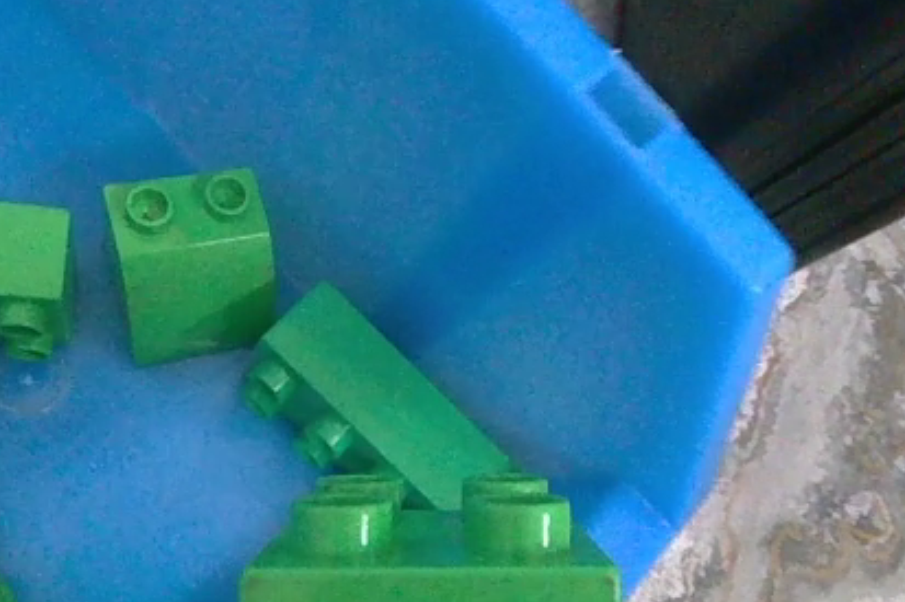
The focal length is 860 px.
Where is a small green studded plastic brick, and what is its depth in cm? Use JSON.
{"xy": [191, 235], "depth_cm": 17.5}
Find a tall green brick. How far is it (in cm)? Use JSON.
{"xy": [367, 412], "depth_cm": 17.6}
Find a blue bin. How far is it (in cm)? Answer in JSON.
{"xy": [40, 22], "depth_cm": 20.5}
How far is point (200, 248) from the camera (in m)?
0.174
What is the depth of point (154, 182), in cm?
17.4
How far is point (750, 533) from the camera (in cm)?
23.9
